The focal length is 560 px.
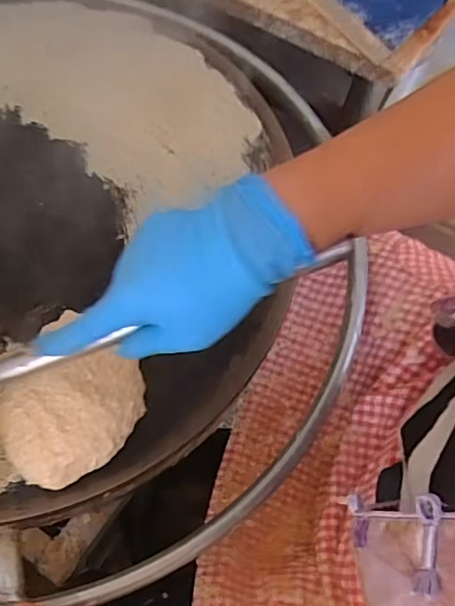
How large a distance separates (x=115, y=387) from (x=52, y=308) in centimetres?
10.4

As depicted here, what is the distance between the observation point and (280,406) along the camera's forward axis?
1.938 ft

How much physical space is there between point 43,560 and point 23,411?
267 millimetres

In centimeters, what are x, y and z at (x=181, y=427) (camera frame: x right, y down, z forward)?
(-3.8, 10.1, 42.9)

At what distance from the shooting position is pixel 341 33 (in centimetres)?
70.0

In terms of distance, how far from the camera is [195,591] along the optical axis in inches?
17.31

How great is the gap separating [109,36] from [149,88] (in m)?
0.090

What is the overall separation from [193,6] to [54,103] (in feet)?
0.789

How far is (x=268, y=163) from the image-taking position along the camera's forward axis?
578mm

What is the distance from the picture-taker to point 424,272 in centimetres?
61.3

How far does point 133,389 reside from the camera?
1.373 feet

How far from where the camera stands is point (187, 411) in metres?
0.437

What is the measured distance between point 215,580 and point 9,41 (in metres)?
0.587

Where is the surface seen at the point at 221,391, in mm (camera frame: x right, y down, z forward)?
(-8, 75, 450)

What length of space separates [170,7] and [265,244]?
52.7cm

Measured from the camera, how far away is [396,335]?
1.919ft

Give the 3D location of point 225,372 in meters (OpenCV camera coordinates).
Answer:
(-0.005, 0.061, 0.457)

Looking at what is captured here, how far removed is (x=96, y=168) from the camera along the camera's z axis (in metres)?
0.551
